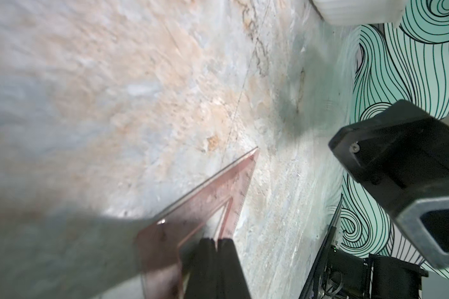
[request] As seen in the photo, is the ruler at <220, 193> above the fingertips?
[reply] yes
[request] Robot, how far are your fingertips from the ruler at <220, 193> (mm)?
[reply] 23
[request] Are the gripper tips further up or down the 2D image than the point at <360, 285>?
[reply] up
